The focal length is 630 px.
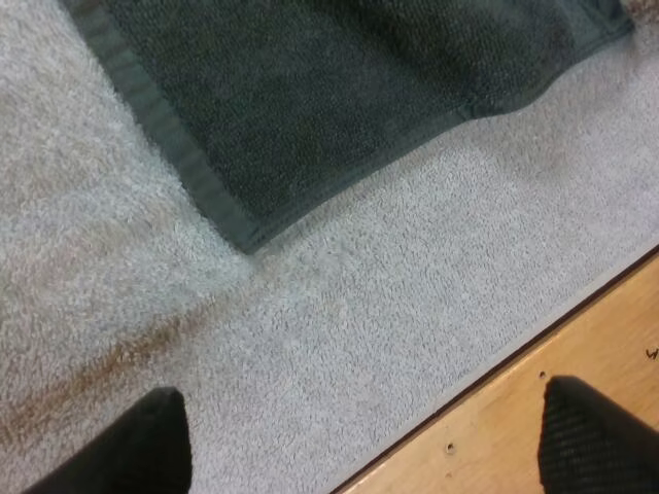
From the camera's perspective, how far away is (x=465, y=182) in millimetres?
316

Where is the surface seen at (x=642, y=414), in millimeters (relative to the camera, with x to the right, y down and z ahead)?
(176, 92, 372)

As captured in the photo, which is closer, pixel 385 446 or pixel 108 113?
pixel 108 113

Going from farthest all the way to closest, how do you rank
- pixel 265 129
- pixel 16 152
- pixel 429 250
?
pixel 429 250 → pixel 265 129 → pixel 16 152

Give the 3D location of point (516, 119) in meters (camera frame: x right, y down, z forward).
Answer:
(0.090, -0.072, 0.327)

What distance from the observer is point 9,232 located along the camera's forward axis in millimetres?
232

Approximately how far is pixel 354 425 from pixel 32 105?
0.190 meters

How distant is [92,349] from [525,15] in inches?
9.75

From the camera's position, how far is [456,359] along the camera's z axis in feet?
1.036

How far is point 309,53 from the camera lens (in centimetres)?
27.6

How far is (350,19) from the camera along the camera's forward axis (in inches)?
11.16

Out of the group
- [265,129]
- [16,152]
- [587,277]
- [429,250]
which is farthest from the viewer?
[587,277]

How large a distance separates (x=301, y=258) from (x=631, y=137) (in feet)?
0.701

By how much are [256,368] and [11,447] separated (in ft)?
0.315

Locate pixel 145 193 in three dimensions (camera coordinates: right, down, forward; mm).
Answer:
(-78, -26, 251)

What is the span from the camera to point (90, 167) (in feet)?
0.795

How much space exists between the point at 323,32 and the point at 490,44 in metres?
0.078

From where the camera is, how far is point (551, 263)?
13.40 inches

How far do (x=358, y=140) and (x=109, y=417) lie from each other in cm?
15.7

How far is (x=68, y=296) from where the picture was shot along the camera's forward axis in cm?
24.0

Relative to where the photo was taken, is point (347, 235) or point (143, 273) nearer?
point (143, 273)

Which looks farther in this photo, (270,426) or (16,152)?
(270,426)

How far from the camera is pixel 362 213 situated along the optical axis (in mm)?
292
